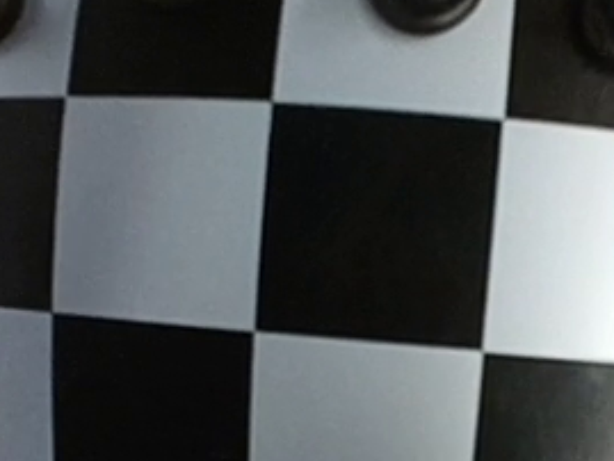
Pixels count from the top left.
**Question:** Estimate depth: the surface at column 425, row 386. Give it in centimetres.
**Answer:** Approx. 10.2cm

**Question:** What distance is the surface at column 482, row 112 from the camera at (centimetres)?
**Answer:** Approx. 10.1cm

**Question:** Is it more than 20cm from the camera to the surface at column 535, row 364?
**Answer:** No

